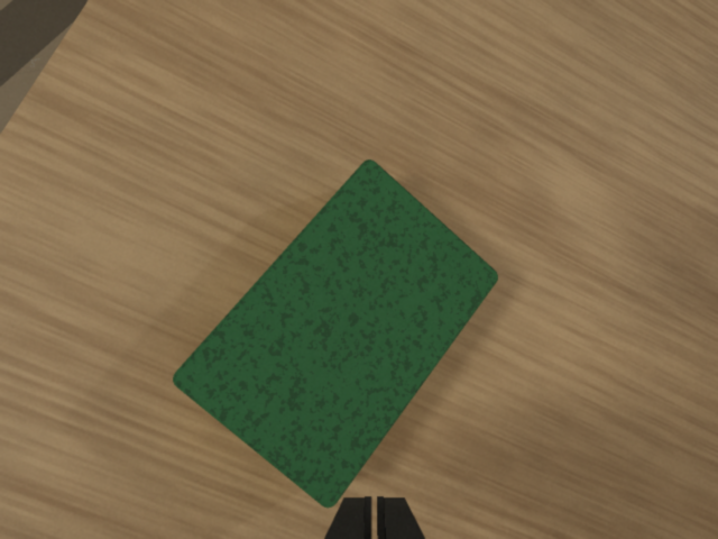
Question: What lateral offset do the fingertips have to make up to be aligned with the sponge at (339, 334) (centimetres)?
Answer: Left: 1.0 centimetres

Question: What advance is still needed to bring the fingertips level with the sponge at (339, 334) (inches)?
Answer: 2.8 inches

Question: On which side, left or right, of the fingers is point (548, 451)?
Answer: Right

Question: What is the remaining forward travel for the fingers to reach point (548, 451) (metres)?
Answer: 0.109 metres

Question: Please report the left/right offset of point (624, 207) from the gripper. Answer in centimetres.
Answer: Right: 11.2 centimetres

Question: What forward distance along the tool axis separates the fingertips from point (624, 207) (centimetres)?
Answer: 15.4 centimetres

